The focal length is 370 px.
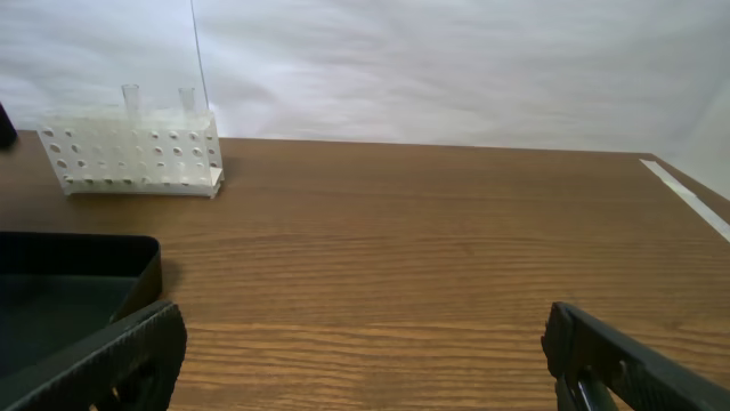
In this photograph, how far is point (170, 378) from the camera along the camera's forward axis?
93 mm

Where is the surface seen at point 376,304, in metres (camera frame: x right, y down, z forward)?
(0.012, 0.084, 0.330)

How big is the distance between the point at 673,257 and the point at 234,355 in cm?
47.1

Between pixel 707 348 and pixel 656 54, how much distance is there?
0.48 m

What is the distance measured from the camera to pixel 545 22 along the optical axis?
0.55 metres

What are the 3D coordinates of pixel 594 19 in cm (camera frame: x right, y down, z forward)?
(34.3, -28.0, 54.8)

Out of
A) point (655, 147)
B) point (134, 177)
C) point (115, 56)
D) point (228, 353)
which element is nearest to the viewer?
point (228, 353)

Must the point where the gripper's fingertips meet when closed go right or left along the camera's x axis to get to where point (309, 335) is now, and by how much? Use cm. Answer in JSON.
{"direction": "left", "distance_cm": 4.3}

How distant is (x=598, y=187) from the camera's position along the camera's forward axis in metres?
0.55

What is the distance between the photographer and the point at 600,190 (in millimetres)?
543

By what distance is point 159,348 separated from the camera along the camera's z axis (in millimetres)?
88

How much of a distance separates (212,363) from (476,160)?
0.48 metres

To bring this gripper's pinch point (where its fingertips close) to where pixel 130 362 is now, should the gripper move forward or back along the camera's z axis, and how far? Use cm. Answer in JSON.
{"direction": "back", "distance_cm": 2.2}

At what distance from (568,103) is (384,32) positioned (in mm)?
329

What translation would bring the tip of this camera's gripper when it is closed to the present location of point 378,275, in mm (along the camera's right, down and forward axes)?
(14, 34, 262)

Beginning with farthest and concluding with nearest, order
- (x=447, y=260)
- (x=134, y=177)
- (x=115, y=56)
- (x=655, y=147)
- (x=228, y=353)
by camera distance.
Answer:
(x=655, y=147)
(x=115, y=56)
(x=134, y=177)
(x=447, y=260)
(x=228, y=353)

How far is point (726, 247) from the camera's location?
43.9 cm

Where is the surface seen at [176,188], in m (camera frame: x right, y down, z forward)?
(-0.227, -0.025, 0.453)

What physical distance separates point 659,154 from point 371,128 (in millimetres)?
535

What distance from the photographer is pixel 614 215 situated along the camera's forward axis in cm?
48.7

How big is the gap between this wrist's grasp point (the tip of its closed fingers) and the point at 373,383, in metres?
0.19

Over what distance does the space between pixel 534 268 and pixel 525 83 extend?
34.6cm

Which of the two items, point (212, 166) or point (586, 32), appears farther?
point (586, 32)

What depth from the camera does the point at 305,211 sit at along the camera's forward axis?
0.45m

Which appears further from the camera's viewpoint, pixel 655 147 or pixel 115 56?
pixel 655 147

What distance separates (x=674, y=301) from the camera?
0.36m

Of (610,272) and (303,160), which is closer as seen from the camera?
(610,272)
